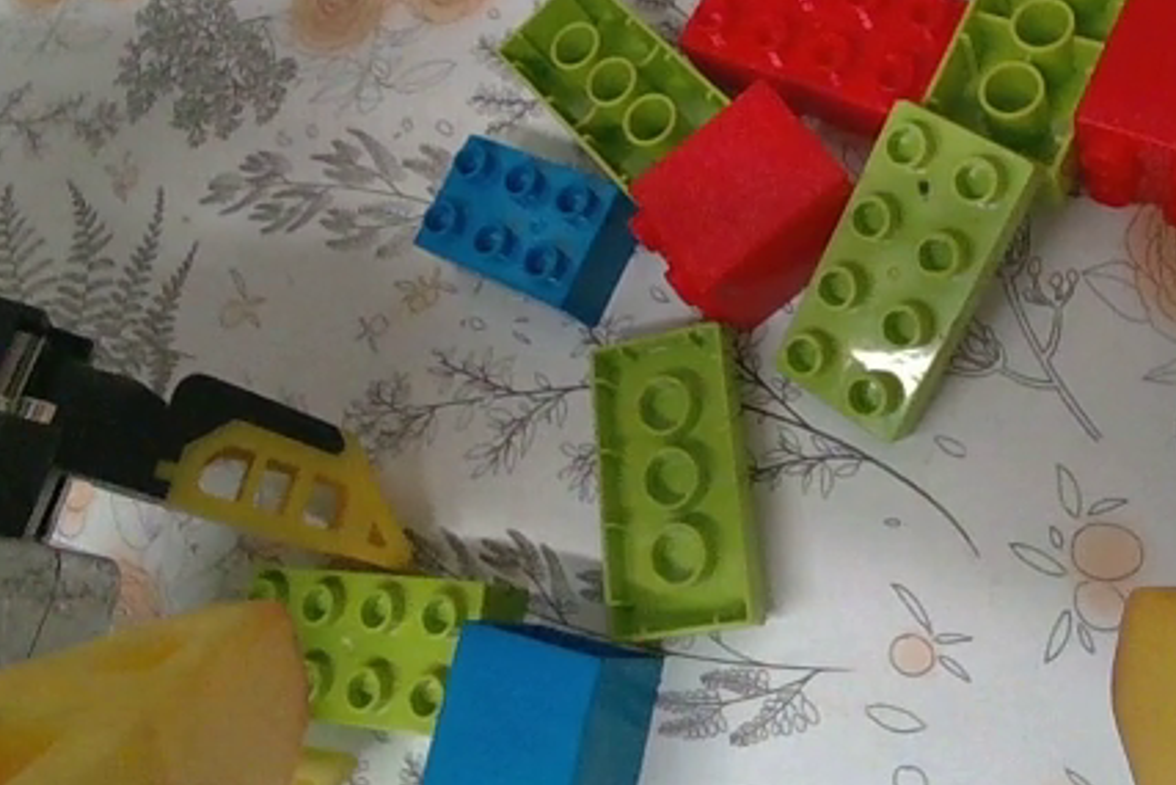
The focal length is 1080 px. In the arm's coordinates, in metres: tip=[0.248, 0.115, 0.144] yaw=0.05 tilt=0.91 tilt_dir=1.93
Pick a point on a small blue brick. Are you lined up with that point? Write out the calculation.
Small blue brick: pixel (532, 224)
Spot straight below the gripper: (953, 680)
Gap right in the image ~ -0.084 m
Gap up in the image ~ 0.102 m
Image right, in the arm's axes = (cos(yaw), sin(yaw)) = (cos(0.05), sin(0.05)) = (0.999, 0.050)
Image up, in the arm's axes = (-sin(yaw), cos(yaw)) = (-0.050, 0.999)
Move = gap right * image right + gap up * image up = -0.084 * (0.999, 0.050) + 0.102 * (-0.050, 0.999) = (-0.089, 0.098) m
New position = tip + move = (0.248, 0.115) + (-0.089, 0.098) = (0.159, 0.213) m
Distance to move = sqrt((-0.089)**2 + 0.098**2) = 0.132 m
Lined up (within 0.02 m)? 0.132 >= 0.02, so no
